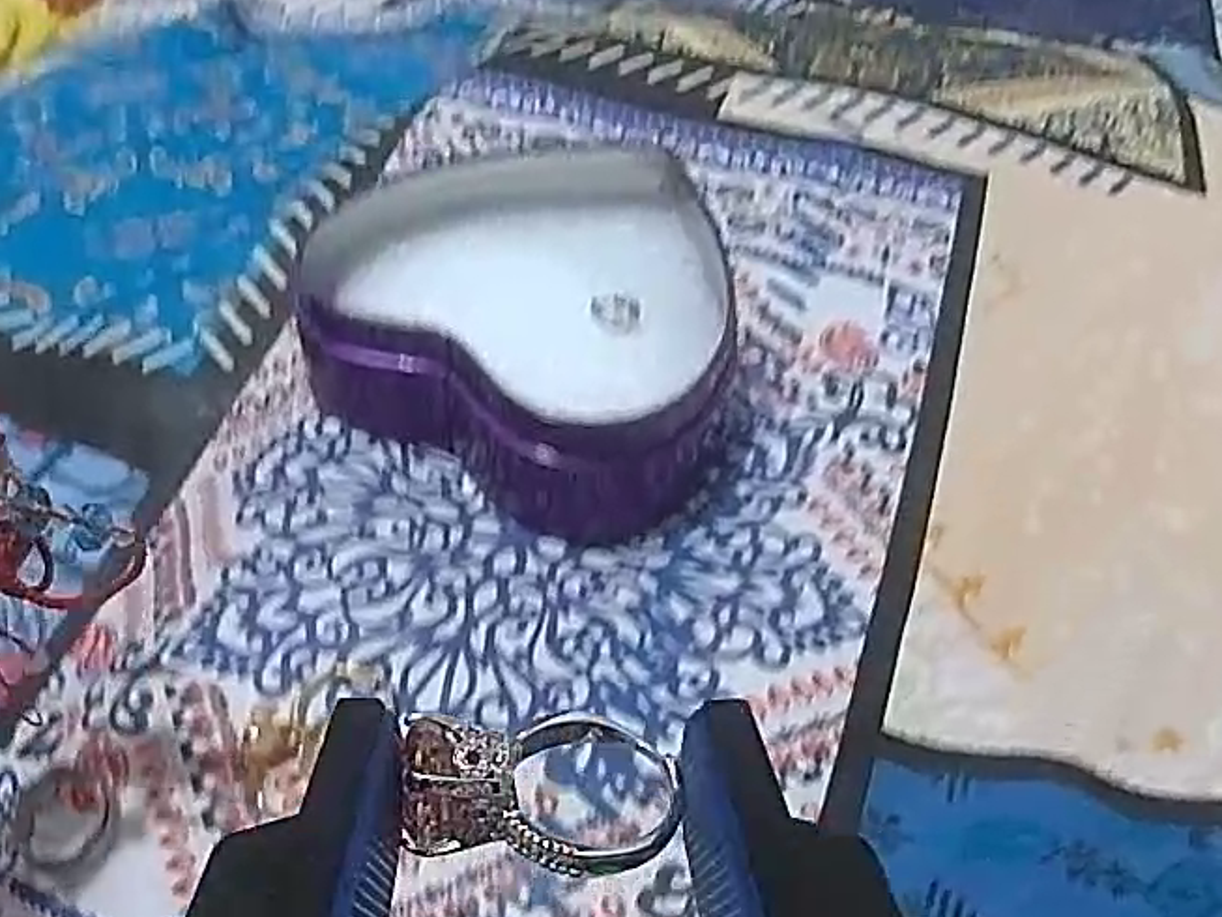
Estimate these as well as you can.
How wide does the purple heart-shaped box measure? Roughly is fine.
0.09 m
